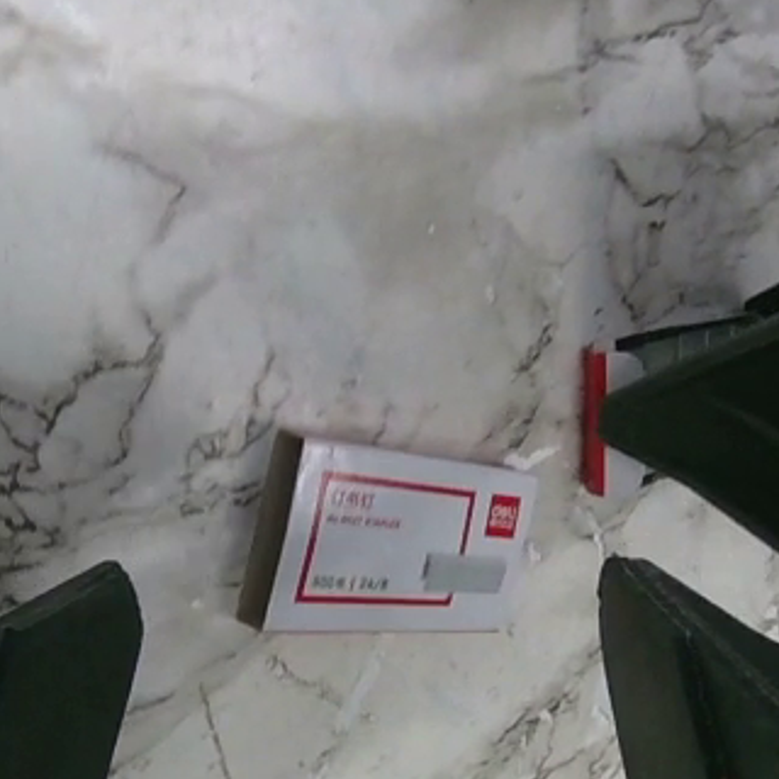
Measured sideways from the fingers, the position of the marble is 0.05 m to the left.
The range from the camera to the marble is 0.15 m.
